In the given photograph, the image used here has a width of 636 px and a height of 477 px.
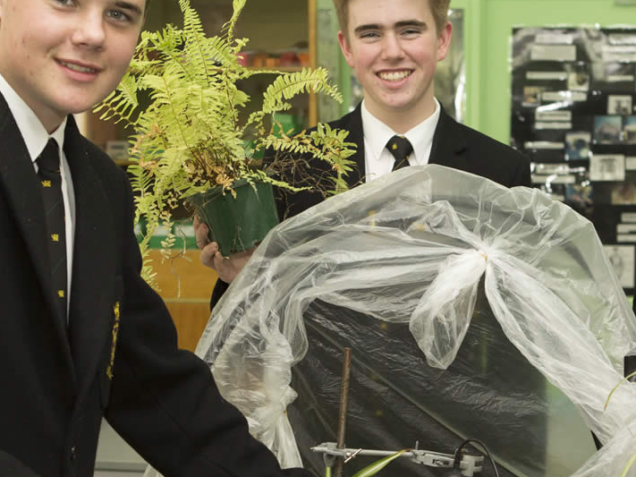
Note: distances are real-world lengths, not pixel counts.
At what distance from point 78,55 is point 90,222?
0.19 m

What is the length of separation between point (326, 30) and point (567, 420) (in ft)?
8.38

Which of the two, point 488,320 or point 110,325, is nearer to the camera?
point 110,325

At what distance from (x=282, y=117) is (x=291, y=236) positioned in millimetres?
2524

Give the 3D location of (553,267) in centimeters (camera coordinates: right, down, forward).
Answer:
(31, 4, 129)

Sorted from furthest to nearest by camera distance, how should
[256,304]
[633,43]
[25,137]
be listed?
[633,43]
[256,304]
[25,137]

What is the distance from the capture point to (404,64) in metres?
1.94

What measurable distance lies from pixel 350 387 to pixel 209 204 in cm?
34

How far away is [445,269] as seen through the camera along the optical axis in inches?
49.8

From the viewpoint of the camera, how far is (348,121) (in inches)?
80.0

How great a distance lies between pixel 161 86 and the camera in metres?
1.32

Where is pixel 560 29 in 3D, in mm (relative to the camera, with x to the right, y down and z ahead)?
(956, -824, 3881)

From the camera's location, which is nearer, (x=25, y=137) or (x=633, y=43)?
(x=25, y=137)

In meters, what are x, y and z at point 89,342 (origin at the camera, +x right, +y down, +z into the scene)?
(-0.24, 0.11, 1.09)

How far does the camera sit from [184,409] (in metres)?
1.26

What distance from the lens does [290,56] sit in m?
3.74

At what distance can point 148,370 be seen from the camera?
49.6 inches

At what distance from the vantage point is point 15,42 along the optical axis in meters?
1.09

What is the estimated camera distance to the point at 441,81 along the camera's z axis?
12.8 ft

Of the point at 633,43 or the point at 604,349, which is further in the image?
the point at 633,43

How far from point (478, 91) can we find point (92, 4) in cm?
296

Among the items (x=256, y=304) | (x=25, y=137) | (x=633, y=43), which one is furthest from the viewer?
(x=633, y=43)

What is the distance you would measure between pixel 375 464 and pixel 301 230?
32cm
